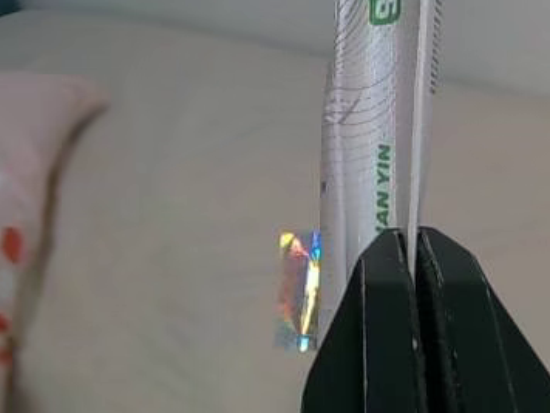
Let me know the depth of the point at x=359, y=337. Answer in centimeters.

7.9 cm

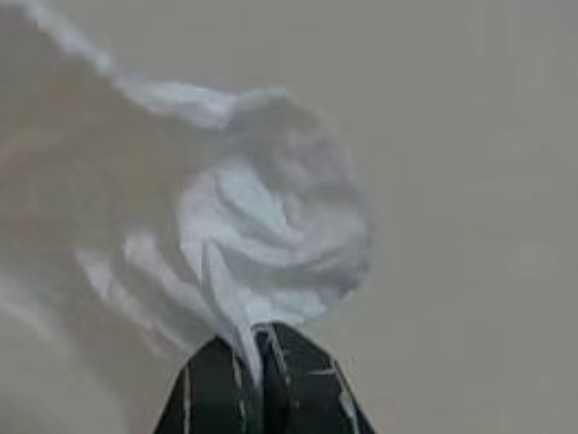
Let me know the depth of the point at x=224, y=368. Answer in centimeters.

9.7 cm

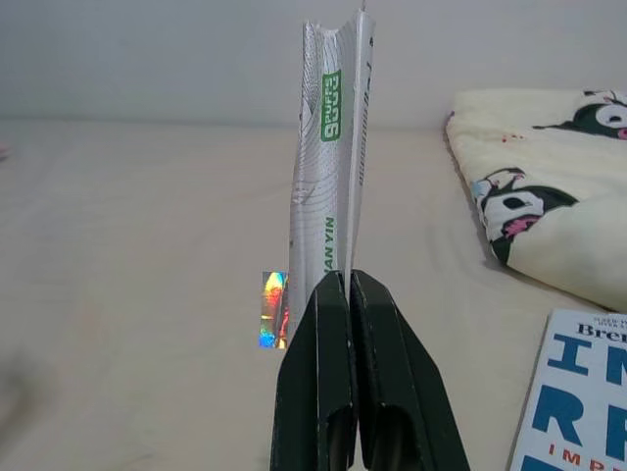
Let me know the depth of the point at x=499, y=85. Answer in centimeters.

81.9 cm

